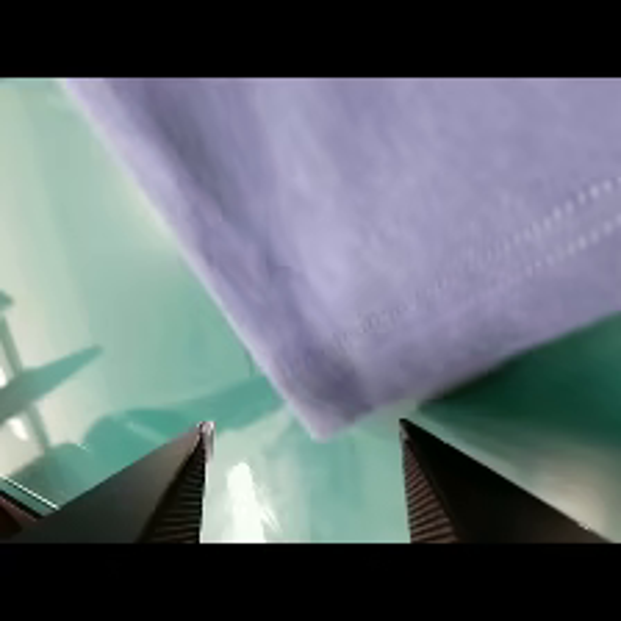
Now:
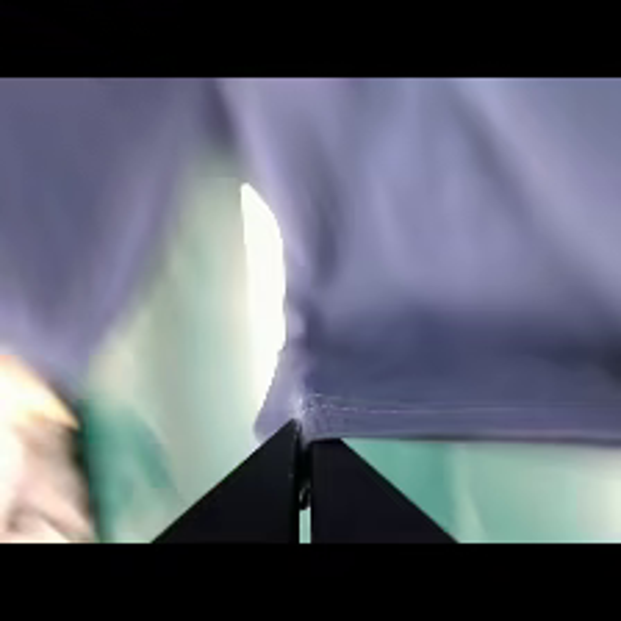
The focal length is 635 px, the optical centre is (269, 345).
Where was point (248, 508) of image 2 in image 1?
on the gripper
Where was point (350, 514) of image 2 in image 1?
on the gripper
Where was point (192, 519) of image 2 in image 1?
on the gripper
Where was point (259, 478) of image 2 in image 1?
on the gripper
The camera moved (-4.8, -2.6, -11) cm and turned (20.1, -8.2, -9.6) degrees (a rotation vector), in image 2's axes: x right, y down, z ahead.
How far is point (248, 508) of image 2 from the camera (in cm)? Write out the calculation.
Same point in image 1: it moves with the camera, so can't triangulate
Depth ≈ 11.6 cm
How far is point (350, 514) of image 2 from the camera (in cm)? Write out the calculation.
Same point in image 1: it moves with the camera, so can't triangulate
Depth ≈ 11.6 cm
